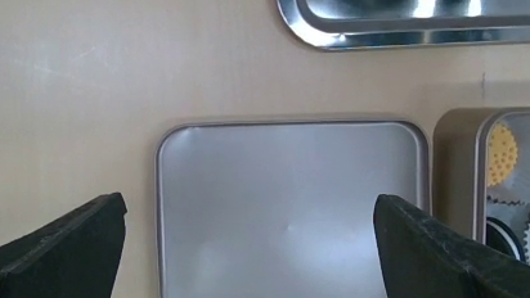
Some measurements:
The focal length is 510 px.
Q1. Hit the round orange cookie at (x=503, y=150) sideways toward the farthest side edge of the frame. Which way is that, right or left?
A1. left

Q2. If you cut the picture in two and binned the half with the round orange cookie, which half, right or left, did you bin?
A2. right

